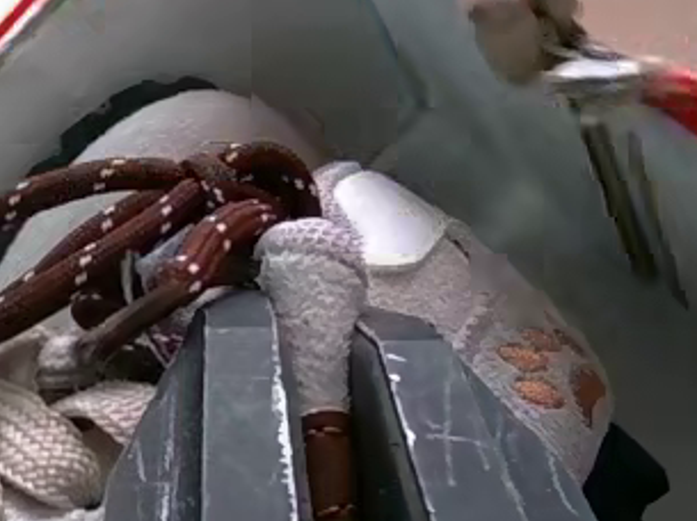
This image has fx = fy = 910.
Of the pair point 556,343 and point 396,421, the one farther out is point 556,343.
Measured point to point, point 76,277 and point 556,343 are 61 mm apart.
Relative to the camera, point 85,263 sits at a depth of 104 mm.
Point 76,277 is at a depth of 103 mm.
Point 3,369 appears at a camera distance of 104 mm.
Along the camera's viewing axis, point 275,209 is 109 mm out.
